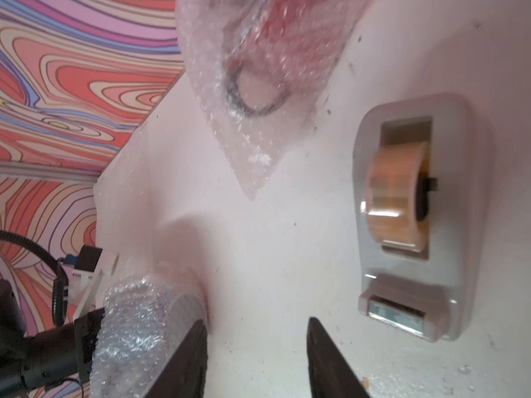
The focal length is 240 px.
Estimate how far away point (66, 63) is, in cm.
40.6
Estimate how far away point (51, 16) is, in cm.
33.3
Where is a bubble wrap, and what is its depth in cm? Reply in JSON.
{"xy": [263, 31], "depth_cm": 16.5}
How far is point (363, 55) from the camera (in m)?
0.194
